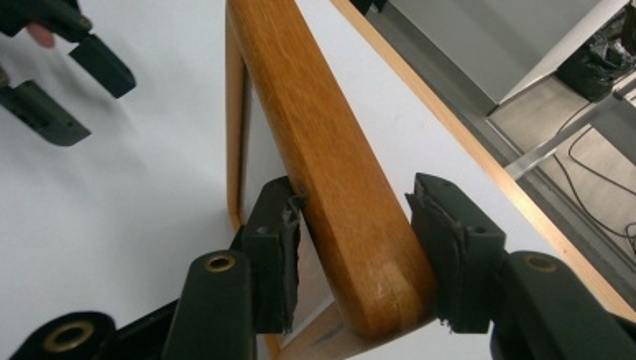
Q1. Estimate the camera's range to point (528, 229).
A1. 35.5 cm

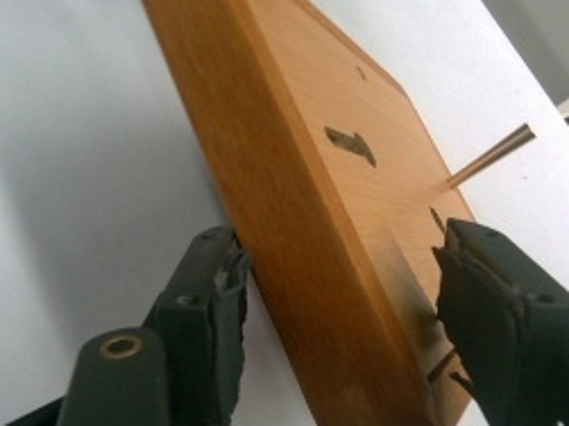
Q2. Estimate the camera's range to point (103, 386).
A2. 6.1 cm

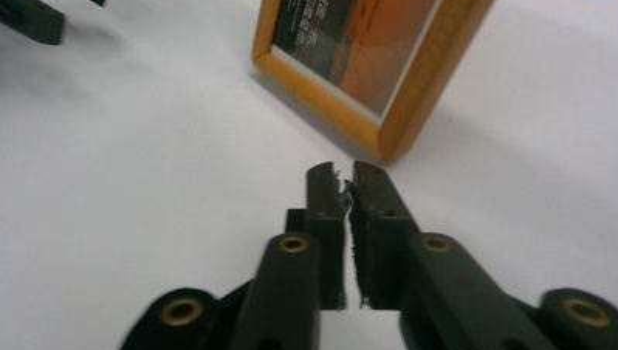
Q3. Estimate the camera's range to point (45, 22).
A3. 19.4 cm

